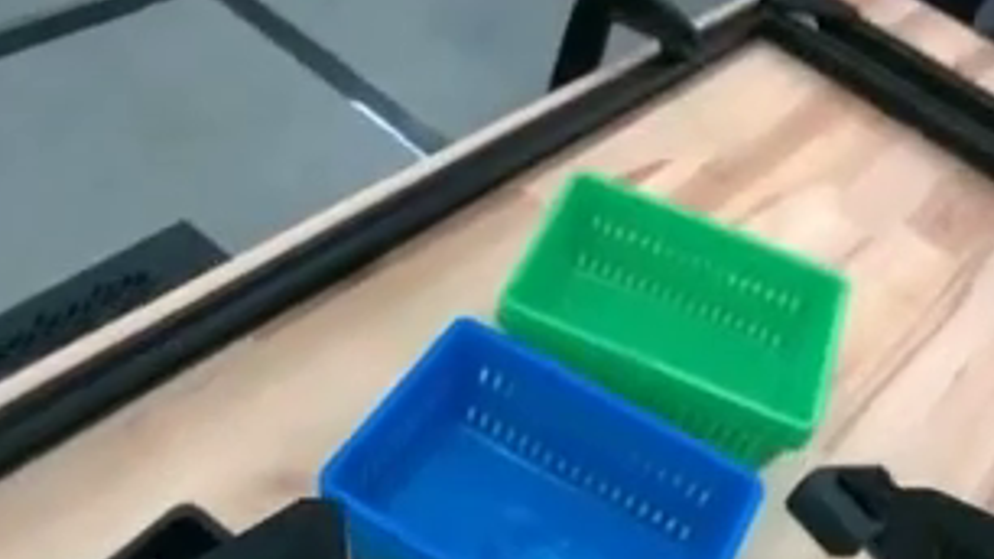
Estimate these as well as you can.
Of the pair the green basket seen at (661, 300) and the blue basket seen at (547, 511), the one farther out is the green basket.
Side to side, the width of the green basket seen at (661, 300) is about 15.6cm.
